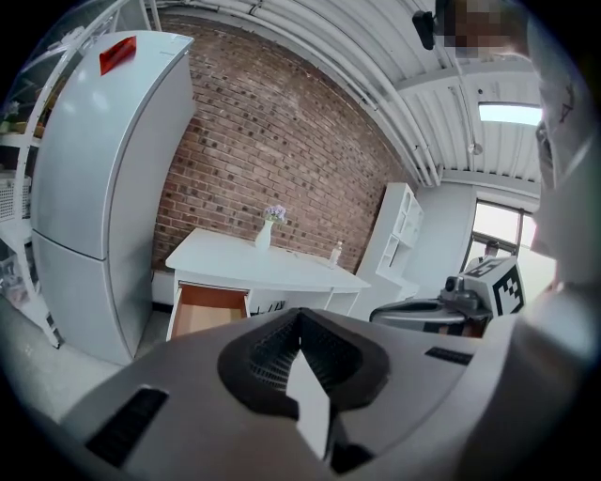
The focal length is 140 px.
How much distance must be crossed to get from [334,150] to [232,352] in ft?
5.063

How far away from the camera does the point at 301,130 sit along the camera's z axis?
1.025m

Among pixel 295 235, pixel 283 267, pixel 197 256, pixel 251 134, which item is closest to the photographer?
pixel 197 256

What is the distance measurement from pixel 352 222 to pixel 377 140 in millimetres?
1158

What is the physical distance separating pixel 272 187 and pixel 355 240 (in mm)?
1179

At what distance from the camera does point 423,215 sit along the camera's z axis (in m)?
2.125

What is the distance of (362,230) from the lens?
1712 millimetres

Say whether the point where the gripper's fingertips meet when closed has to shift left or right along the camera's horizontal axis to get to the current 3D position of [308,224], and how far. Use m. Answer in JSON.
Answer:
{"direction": "right", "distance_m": 0.068}

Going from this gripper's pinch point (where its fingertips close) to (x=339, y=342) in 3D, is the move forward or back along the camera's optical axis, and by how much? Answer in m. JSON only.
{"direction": "back", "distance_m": 0.048}

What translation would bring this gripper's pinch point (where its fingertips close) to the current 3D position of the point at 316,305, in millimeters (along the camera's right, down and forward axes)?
(110, 409, 843)

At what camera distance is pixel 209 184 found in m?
0.838

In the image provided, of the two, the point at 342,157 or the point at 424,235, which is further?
the point at 424,235

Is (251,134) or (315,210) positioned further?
(315,210)

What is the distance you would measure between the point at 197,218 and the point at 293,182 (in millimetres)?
783

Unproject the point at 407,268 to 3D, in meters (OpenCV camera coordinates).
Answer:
(1.882, 0.483, 2.138)

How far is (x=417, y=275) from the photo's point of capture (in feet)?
6.497

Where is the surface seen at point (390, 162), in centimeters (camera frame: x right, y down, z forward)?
(129.3, -113.7, 168.9)

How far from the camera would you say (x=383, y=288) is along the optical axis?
4.674 feet

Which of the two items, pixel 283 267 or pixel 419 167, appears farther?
pixel 419 167

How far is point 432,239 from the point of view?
6.370 feet

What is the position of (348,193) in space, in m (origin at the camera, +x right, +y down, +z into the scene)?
(0.525, -0.509, 1.450)

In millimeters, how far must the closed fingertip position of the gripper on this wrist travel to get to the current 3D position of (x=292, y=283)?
532

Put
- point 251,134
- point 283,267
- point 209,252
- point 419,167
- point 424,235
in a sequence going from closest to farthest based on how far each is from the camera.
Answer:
point 209,252 → point 283,267 → point 251,134 → point 419,167 → point 424,235

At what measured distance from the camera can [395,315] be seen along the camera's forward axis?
12.8 centimetres

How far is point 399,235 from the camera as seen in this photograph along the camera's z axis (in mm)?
1623

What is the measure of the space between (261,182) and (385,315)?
42.87 inches

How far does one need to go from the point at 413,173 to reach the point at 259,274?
119.97 inches
